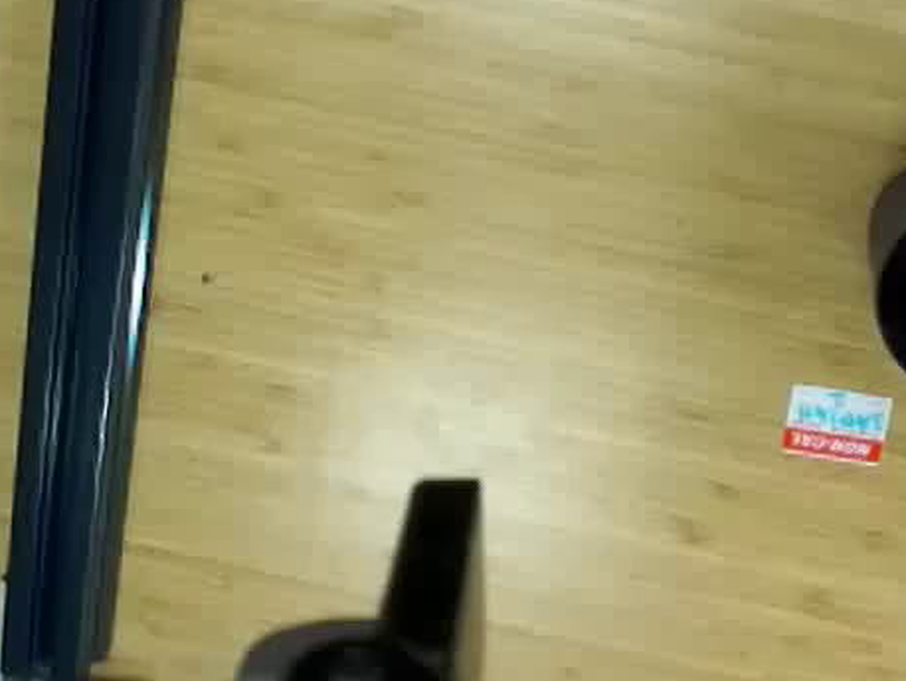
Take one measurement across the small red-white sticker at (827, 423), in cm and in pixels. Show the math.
Actual size: about 5.2 cm
Endpoints: (786, 418), (886, 432)
Apparent size = sqrt((886 - 786)^2 + (432 - 418)^2) = 101 px
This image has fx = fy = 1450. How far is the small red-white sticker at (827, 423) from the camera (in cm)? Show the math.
Distance = focal length * actual size / apparent size = 1450 * 5.2 / 101 = 74.7 cm
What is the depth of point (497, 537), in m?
0.790
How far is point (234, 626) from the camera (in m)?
0.820
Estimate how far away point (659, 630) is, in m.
0.803
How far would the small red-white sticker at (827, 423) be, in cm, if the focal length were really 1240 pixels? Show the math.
Distance = focal length * actual size / apparent size = 1240 * 5.2 / 101 = 63.8 cm
